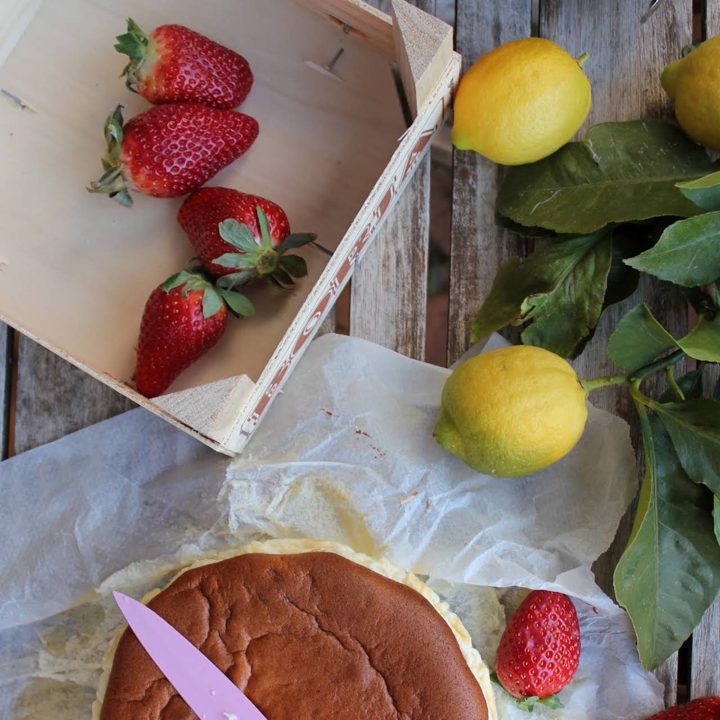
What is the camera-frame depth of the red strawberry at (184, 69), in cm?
85.8
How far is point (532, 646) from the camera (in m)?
0.858
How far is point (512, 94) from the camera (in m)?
0.837
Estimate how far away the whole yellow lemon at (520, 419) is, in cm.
82.6
